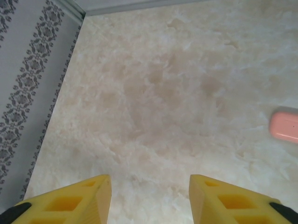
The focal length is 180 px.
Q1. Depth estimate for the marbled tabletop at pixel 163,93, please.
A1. 43 cm.

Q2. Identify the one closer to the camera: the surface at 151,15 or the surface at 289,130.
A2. The surface at 289,130.

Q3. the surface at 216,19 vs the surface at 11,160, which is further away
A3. The surface at 11,160.

